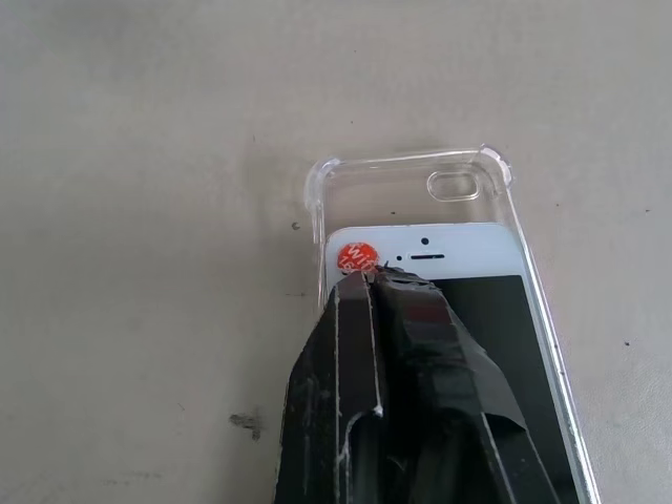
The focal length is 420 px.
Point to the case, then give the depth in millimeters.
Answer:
(404,174), 114 millimeters

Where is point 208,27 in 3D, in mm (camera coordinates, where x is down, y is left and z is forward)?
(-68, 38, 125)

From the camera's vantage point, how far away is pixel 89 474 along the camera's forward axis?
87 millimetres

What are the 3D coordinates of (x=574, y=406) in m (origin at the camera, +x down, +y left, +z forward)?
(0.036, -0.056, 0.095)

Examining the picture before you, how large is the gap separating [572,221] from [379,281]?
0.059 m

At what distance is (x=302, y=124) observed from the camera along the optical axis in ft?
0.383

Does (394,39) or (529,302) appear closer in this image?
(529,302)

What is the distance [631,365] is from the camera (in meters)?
0.099

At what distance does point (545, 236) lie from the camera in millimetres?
109

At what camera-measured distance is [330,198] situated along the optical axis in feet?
0.364

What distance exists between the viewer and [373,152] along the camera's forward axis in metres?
0.116

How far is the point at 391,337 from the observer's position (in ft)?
0.236

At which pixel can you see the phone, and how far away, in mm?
(441, 249), 103 mm

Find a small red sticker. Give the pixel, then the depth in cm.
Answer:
[357,258], 10.1 cm

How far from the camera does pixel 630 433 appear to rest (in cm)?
9.4

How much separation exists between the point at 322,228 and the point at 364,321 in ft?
0.125

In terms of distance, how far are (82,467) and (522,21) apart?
17.1 centimetres

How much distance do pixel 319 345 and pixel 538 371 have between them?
0.190 feet
